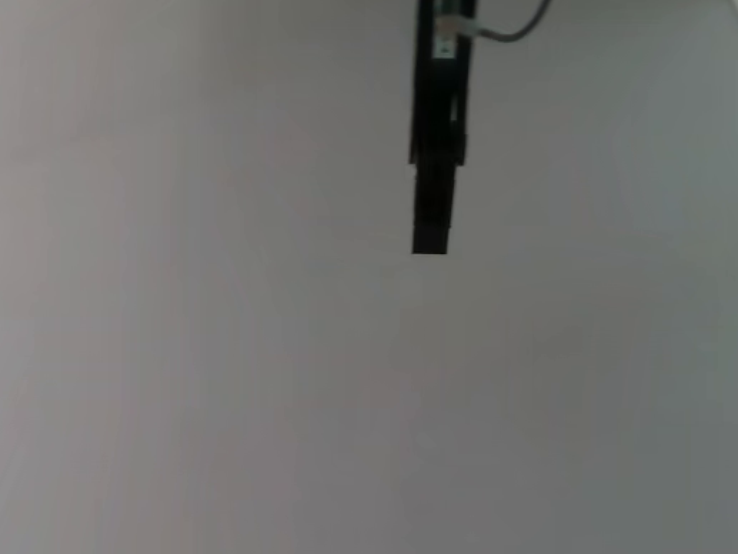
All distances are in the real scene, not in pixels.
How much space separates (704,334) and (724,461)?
3.28 inches

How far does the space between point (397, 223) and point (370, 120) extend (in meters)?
0.099

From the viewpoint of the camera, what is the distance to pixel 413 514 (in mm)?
535

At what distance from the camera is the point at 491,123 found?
0.664 meters

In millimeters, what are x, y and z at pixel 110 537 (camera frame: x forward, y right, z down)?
(572, -168, 170)

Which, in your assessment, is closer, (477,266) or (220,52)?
(477,266)

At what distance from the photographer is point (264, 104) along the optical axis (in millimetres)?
720

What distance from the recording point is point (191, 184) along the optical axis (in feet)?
2.288

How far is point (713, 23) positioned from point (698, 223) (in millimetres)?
177

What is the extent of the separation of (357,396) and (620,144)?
26.3 cm

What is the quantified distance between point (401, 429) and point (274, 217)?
0.655ft

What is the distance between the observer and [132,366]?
0.631m

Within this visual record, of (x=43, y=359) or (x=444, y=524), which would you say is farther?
(x=43, y=359)

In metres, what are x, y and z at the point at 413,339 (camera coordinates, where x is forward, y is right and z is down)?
(0.592, 0.030, 0.043)

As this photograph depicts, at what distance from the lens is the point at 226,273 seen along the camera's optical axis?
65.1 cm

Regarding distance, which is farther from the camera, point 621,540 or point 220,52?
point 220,52

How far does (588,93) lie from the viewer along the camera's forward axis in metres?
0.657

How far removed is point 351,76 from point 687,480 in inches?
15.91

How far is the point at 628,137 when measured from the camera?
24.89 inches

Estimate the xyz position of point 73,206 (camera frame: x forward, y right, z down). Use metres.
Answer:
(0.714, -0.238, -0.057)

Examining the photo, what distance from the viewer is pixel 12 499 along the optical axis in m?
0.601
